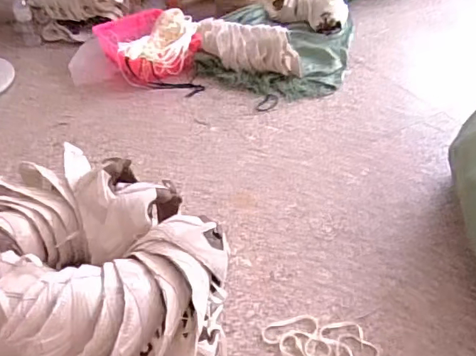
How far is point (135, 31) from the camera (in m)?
1.767
